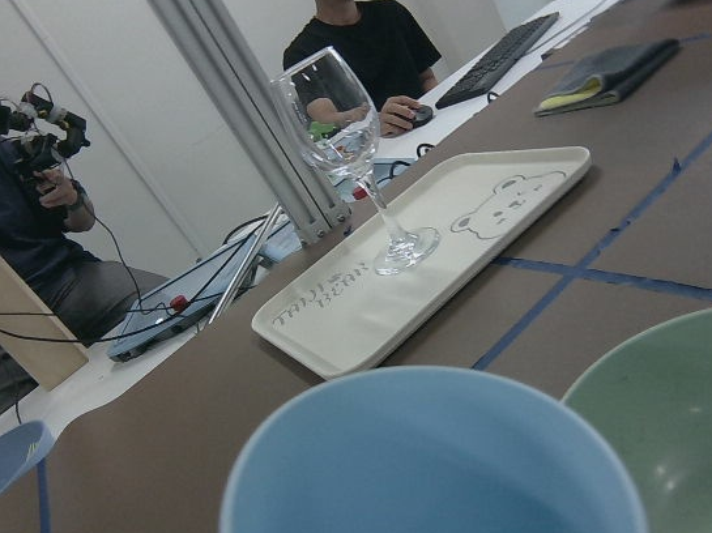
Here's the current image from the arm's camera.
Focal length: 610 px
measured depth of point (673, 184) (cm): 44
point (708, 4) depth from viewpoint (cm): 69
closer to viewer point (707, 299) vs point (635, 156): point (707, 299)
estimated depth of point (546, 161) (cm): 56
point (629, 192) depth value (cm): 46
